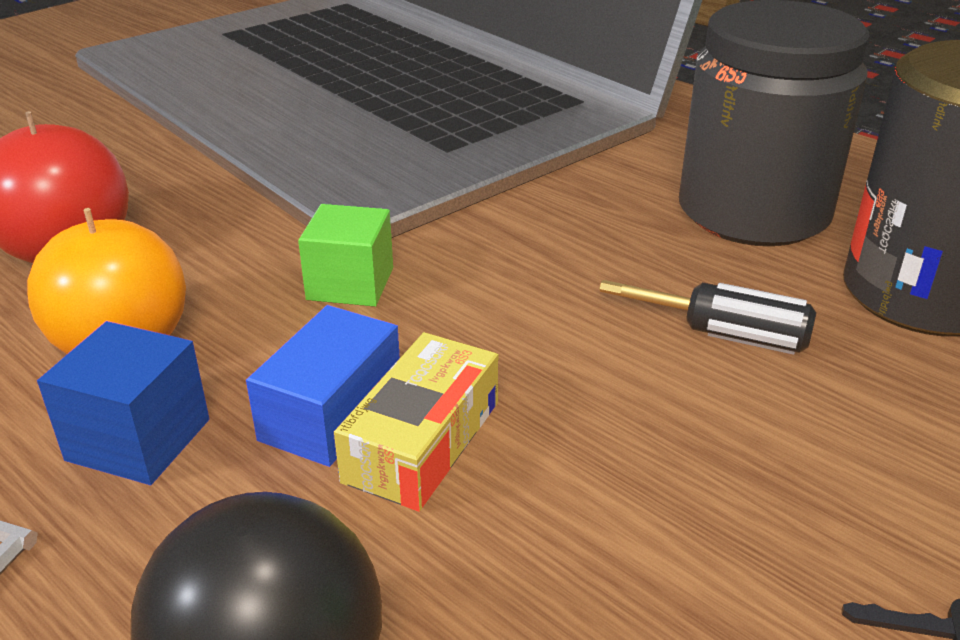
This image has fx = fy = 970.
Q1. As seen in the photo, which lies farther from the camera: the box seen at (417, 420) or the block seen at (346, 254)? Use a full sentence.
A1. Comparing how far the box seen at (417, 420) and the block seen at (346, 254) are from the camera, the farther is the block.

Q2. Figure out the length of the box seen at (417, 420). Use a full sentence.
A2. The longest visible dimension of the box seen at (417, 420) is 6.9 cm.

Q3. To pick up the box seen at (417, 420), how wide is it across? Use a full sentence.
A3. The estimated width of the box seen at (417, 420) is 4.1 cm.

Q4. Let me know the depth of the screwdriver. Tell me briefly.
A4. From the lens, the screwdriver is about 41.0 cm away.

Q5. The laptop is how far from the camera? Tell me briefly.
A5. The depth of the laptop is 61.8 cm.

